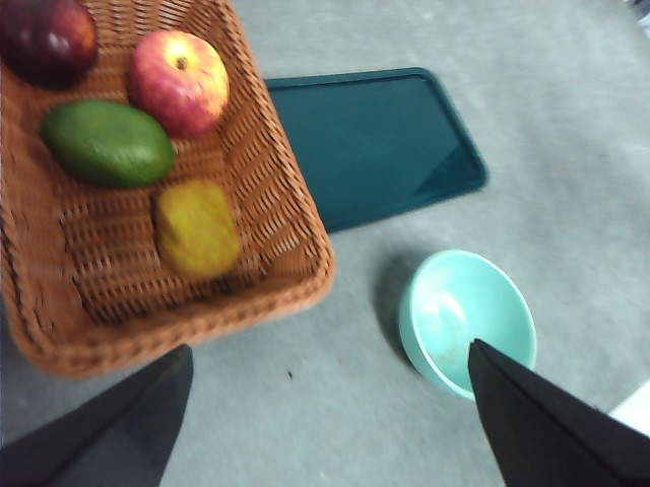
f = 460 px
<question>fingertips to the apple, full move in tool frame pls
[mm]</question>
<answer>108 millimeters to the left, then 65 millimeters up, then 238 millimeters forward</answer>
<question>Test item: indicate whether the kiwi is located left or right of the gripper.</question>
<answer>left</answer>
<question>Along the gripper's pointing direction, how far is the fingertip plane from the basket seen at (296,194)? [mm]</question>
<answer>about 228 millimeters</answer>
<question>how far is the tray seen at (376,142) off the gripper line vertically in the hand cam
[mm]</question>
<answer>3 millimeters up</answer>
